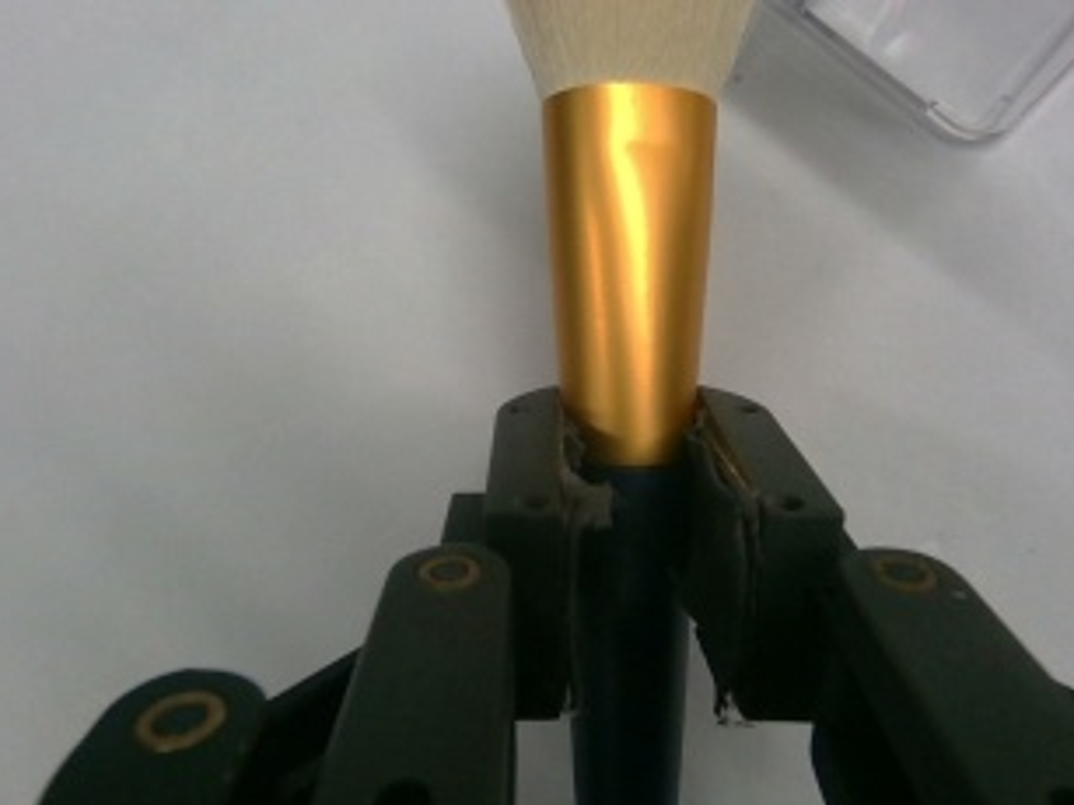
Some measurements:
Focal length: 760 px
the gold ferrule actual length - 1.6 inches.
the makeup brush at pixel (631, 61) camera distance - 3.1 inches.
camera-to-gold ferrule distance - 3.1 inches.
